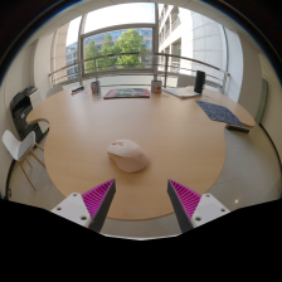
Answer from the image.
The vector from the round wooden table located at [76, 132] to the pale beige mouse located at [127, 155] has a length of 24.9 cm.
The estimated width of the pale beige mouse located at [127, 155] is 9.0 cm.
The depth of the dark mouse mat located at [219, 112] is 51.7 cm.
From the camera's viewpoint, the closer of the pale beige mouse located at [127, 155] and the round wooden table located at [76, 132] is the pale beige mouse.
